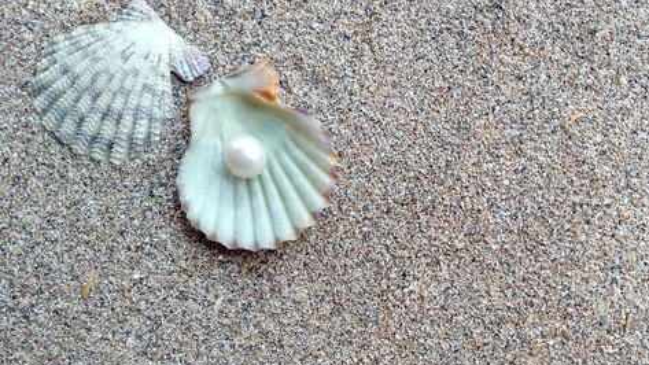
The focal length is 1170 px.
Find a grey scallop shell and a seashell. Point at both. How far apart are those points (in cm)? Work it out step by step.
Grey scallop shell: pixel (113, 83), depth ≈ 25.5 cm
Seashell: pixel (253, 162), depth ≈ 25.2 cm
Gap across the image ≈ 3.6 cm
Depth gap = 25.5 − 25.2 = 0.3 cm
Total distance = √(gap across the image² + depth gap²) = √(3.6² + 0.3²) = 3.6 cm
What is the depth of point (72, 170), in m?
0.256
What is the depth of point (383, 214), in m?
0.262
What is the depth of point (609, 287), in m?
0.263
